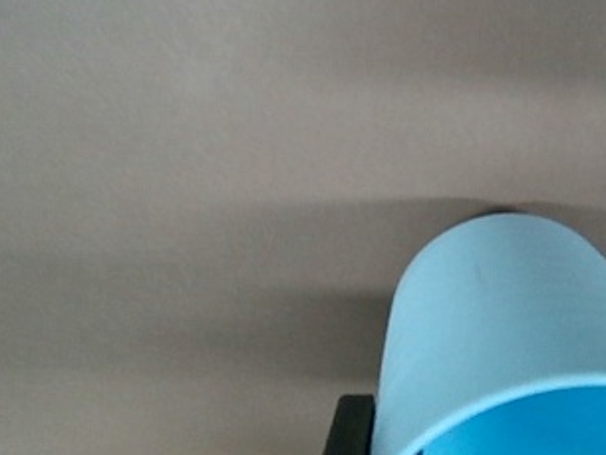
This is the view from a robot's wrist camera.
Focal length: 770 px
(1) Distance of the cup at <581, 410> from the lens?
Solution: I'd say 19.8 centimetres.
(2) I need the actual distance from the point at <463, 68> to the cup at <581, 410>, not the on-screen one.
Solution: roughly 9.5 centimetres
(3) Which is closer: the point at <463, 68>, the point at <56, 366>?
Solution: the point at <463, 68>
(4) Please tell me the depth of the point at <217, 257> as seen from the camera.
Solution: I'd say 21.2 centimetres.
(5) Has the point at <241, 157> got more than 9.5 centimetres of space between it and the camera? True or false?
Solution: True.
(6) How far from the point at <56, 366> is the point at <352, 153>?
Solution: Close to 10.6 centimetres.
(7) Taking depth into account, what's the distance between the point at <221, 64> and the point at <217, 257>?
Solution: I'd say 5.2 centimetres.
